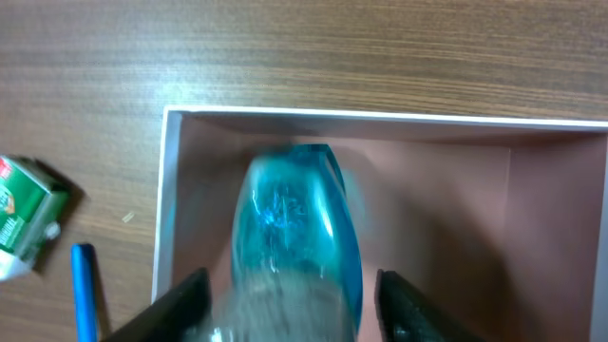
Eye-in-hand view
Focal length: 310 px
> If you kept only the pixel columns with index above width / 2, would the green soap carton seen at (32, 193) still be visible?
No.
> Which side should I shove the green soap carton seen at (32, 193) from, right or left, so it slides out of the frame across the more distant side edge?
Left.
